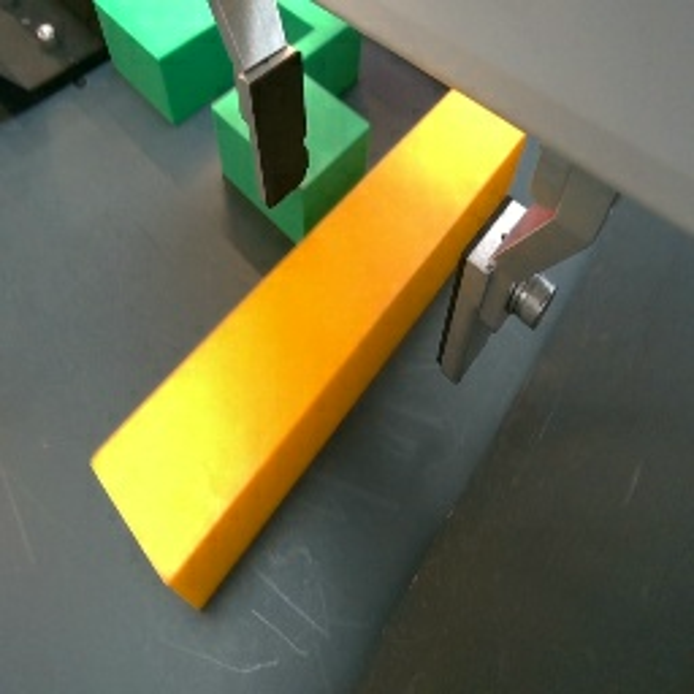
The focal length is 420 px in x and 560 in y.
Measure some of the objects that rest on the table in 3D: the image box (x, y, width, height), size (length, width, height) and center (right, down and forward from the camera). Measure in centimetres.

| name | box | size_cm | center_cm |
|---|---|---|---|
| yellow rectangular block | [92, 92, 431, 515] | [18.5, 4.0, 3.7] | [0.2, -1.1, 16.7] |

